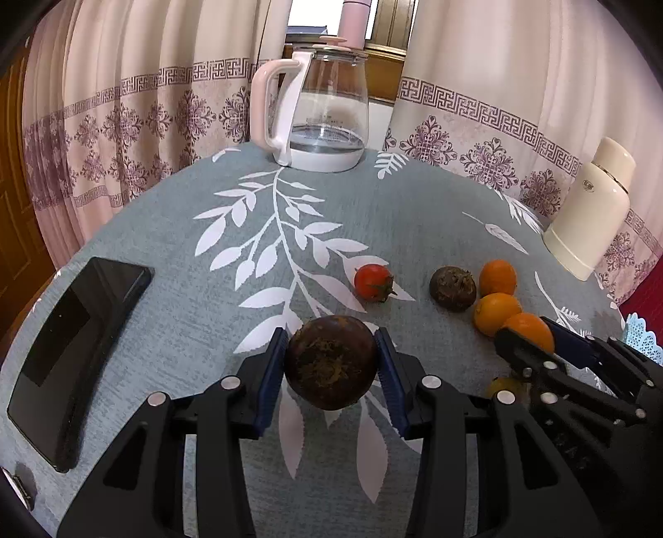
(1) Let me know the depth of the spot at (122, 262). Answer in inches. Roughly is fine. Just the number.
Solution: 6
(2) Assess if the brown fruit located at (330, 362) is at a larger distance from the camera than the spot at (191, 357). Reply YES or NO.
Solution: NO
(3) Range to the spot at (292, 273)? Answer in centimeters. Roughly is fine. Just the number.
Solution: 19
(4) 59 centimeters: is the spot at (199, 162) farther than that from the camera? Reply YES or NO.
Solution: NO
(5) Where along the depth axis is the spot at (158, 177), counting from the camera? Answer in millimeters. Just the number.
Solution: 562
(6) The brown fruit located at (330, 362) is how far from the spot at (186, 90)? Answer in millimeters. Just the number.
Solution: 696
